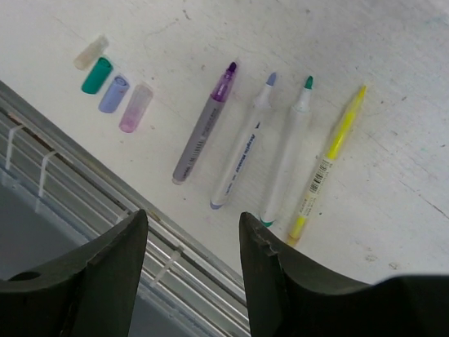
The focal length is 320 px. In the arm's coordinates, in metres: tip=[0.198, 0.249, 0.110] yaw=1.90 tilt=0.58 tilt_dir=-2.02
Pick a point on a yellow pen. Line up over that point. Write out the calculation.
Yellow pen: pixel (344, 127)
Going straight down, the gripper lands at: (253, 151)
Gap right in the picture ≈ 0.056 m
Gap up in the picture ≈ 0.026 m
Picture right, in the arm's axes = (cos(yaw), sin(yaw)) = (cos(1.90), sin(1.90)) = (-0.323, 0.946)
Picture up, in the arm's axes = (-sin(yaw), cos(yaw)) = (-0.946, -0.323)
Move = gap right × picture right + gap up × picture up = 0.056 × (-0.323, 0.946) + 0.026 × (-0.946, -0.323) = (-0.043, 0.045) m
New position = tip + move = (0.198, 0.249) + (-0.043, 0.045) = (0.155, 0.294) m
Distance to move = √((-0.043)² + 0.045²) = 0.062 m
Lined up already (within 0.02 m)? 0.062 ≥ 0.02, so no
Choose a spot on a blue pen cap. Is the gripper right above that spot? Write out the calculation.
Blue pen cap: pixel (119, 86)
Going straight down, the gripper lands at: (253, 151)
Gap right in the picture ≈ -0.105 m
Gap up in the picture ≈ 0.036 m
Picture right, in the arm's axes = (cos(yaw), sin(yaw)) = (cos(1.90), sin(1.90)) = (-0.323, 0.946)
Picture up, in the arm's axes = (-sin(yaw), cos(yaw)) = (-0.946, -0.323)
Move = gap right × picture right + gap up × picture up = -0.105 × (-0.323, 0.946) + 0.036 × (-0.946, -0.323) = (0.000, -0.111) m
New position = tip + move = (0.198, 0.249) + (0.000, -0.111) = (0.198, 0.138) m
Distance to move = √(0.000² + (-0.111)²) = 0.111 m
Lined up (within 0.02 m)? 0.111 ≥ 0.02, so no
